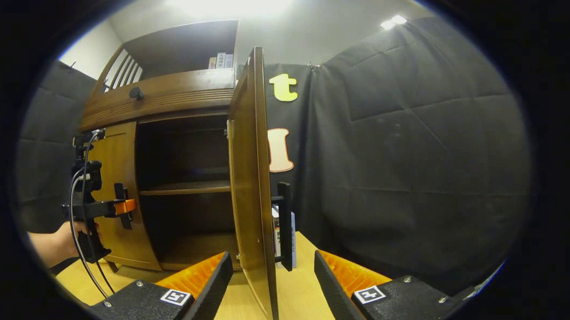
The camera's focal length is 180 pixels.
| pixel x=155, y=272 → pixel x=134, y=115 length (cm) | 57.1 |
| greater camera distance (pixel x=382, y=148, pixel x=329, y=131) | pixel x=329, y=131 |
| pixel x=409, y=218/pixel x=363, y=57 closer to camera | pixel x=409, y=218 |
| pixel x=346, y=208 z-depth (cm) | 91.3 |
| pixel x=134, y=115 z distance from camera (cm) | 33.1 |
| estimated depth of pixel x=155, y=272 (cm) | 33.0 |
| pixel x=329, y=131 → pixel x=363, y=57 length (cm) | 62.1 |
